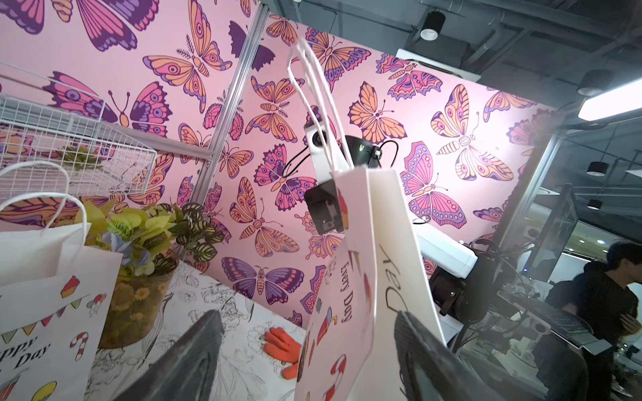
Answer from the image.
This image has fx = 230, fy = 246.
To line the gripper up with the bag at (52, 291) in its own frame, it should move 29.6 centimetres to the left and 12.0 centimetres down.
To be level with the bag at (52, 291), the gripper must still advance 12.2 centimetres.
